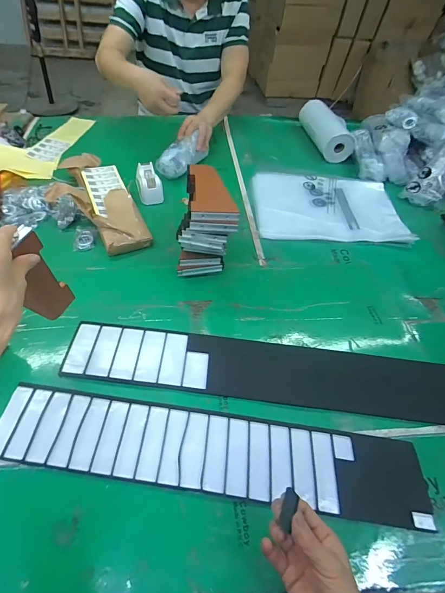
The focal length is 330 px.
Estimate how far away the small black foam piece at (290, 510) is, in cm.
32.0
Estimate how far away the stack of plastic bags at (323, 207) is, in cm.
82.1
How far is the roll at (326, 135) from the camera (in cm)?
105.5
